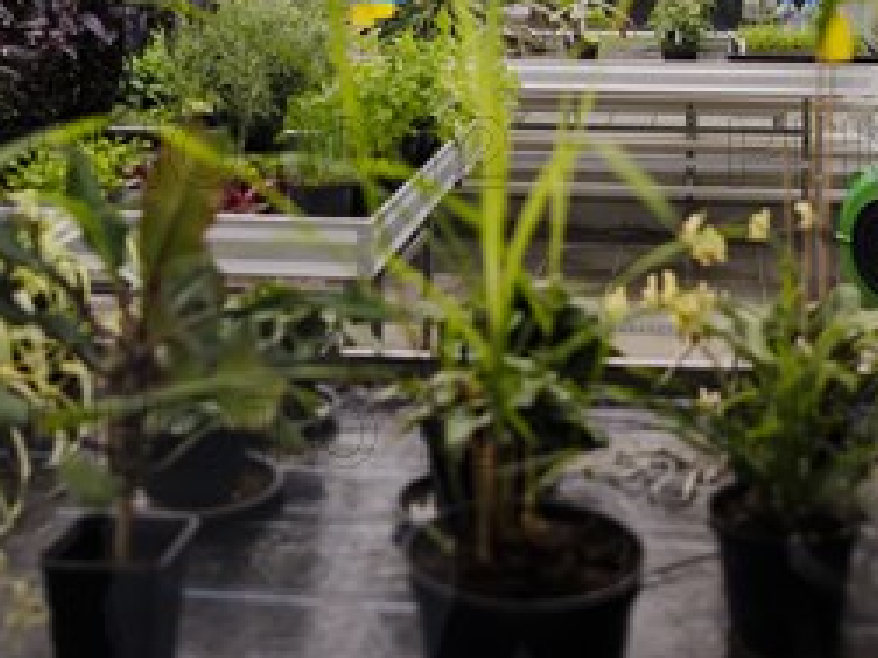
The picture puts the round pot rim at [529, 600] at a depth of 2.8 m.
As the crow flies, the black plastic plant pot at [785, 589] to the round pot rim at [529, 600] is 0.3 m.
